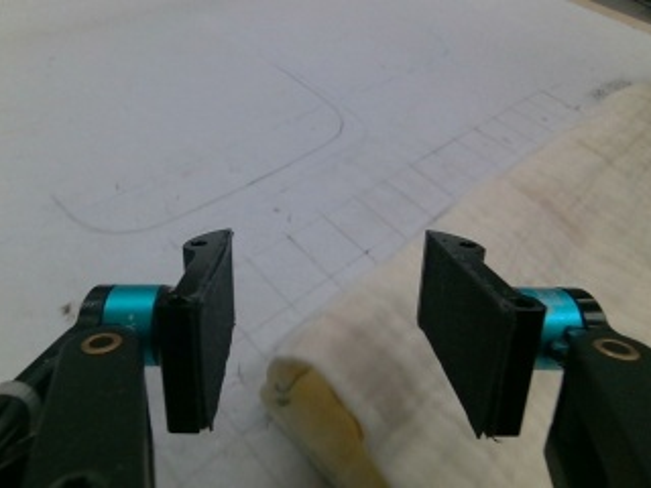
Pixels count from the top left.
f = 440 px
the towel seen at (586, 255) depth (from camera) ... 19.3 cm
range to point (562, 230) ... 19.6 cm
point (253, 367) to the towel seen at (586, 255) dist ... 14.7 cm
